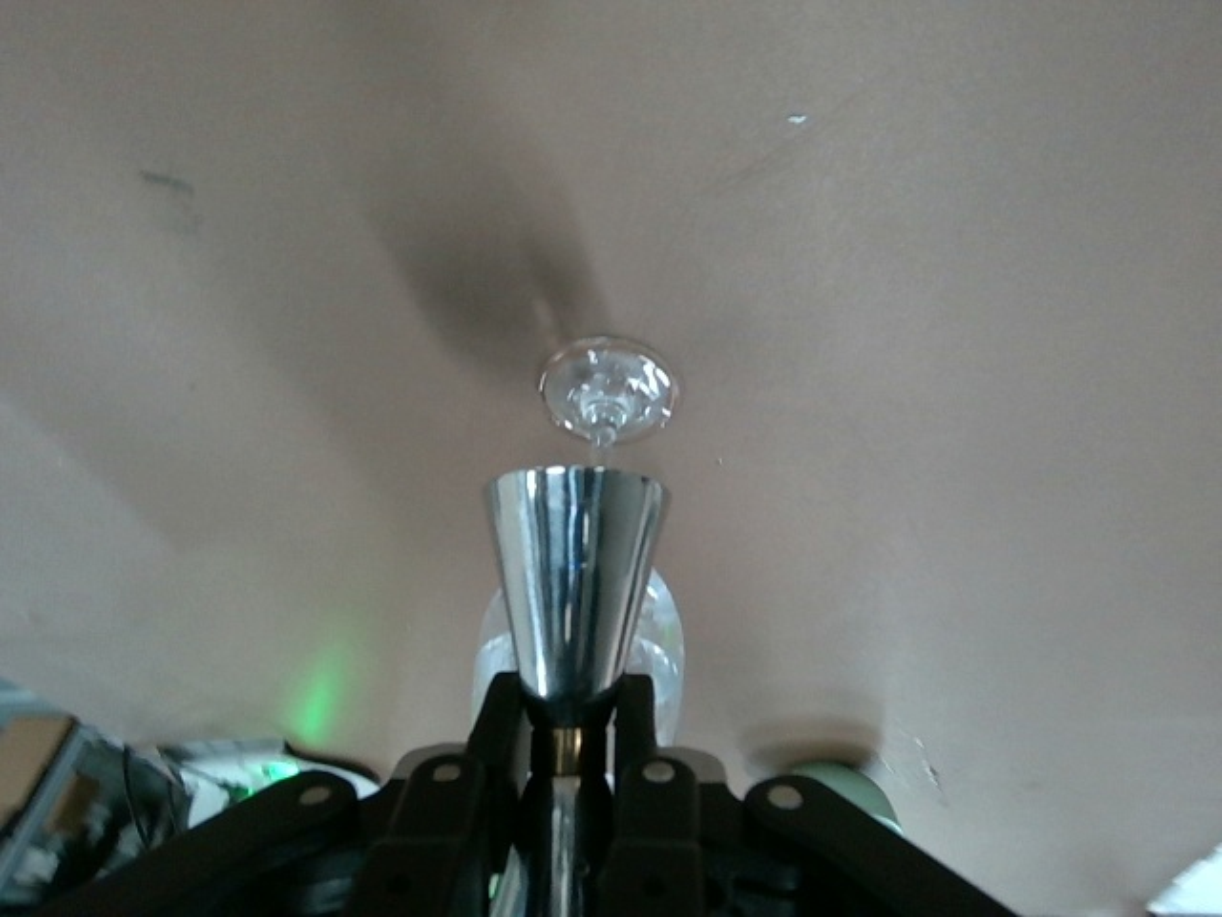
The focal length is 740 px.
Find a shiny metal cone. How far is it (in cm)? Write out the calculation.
Pixel: (575, 530)
Edge pixels: (576, 467), (576, 721)
Apparent size = 721 - 467 = 254 px
True size ≈ 4.9 cm
Depth = focal length · true size / apparent size = 740 · 4.9 / 254 = 14.3 cm
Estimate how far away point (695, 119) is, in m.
0.264
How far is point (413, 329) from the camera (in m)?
0.344
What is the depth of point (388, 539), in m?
0.474
